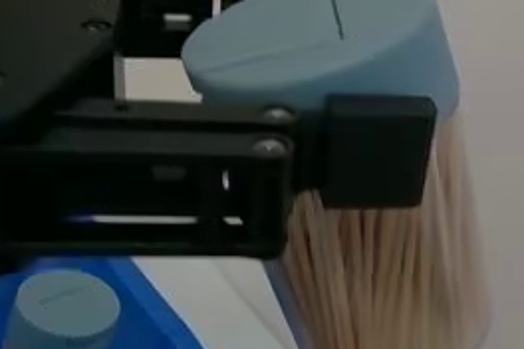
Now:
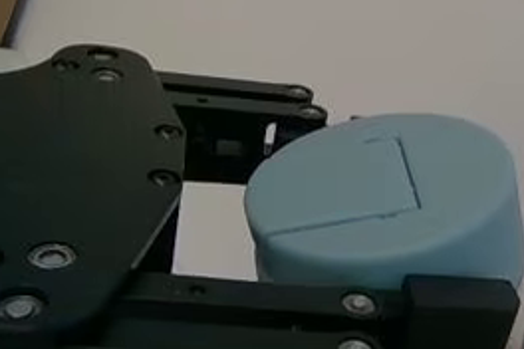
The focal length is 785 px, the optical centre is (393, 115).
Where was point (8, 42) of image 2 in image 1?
hidden
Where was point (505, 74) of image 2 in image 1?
[489, 14]
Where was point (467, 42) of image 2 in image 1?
out of view
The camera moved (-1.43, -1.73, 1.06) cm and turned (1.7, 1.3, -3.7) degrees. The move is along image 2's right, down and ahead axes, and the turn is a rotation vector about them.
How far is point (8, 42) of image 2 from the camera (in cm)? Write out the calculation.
Match in image 1: hidden, so can't triangulate
Estimated depth ≈ 78.5 cm
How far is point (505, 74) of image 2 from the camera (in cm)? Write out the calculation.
Match in image 1: (489, 14)
Lens distortion: small
With the camera's turn undone = (489, 14) rotated by (-1.7, -1.3, 3.7) degrees = (476, 44)
Disparity in y = 44 - 74 = -30 px
Pixels from centre = 44 - 115 = -71 px
Depth = (focal length · move down - pixels from centre · move ahead) / disparity = (785 · (-1.73) - (-71) · 1.06) / (-30) = (-1358.05 - (-75.26)) / (-30) = -1282.79 / (-30) = 42.8 cm
